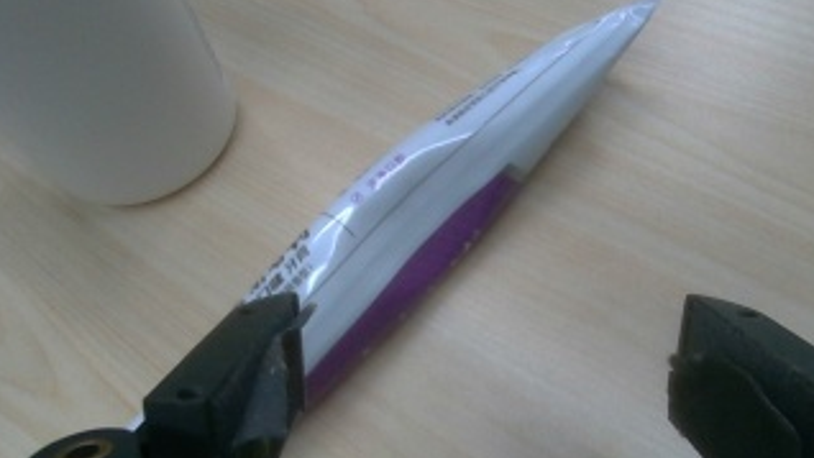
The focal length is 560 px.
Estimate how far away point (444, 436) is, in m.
0.151
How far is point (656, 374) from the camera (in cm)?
15.4
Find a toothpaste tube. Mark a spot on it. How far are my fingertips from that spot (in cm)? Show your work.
Where the fingertips would meet: at (480, 321), depth ≈ 11.2 cm
Toothpaste tube: at (375, 252), depth ≈ 15.0 cm
Forward = object depth - fingertip depth = 15.0 - 11.2 = 3.8 cm
Right of the fingertips ≈ -2.5 cm
Down from the fingertips ≈ -1.6 cm
Total distance = sqrt(forward^2 + right^2 + down^2) = sqrt(3.8^2 + (-2.5)^2 + (-1.6)^2) = 4.8 cm
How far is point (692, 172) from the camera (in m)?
0.183
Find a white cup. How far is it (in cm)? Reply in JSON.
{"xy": [78, 60], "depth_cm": 15.2}
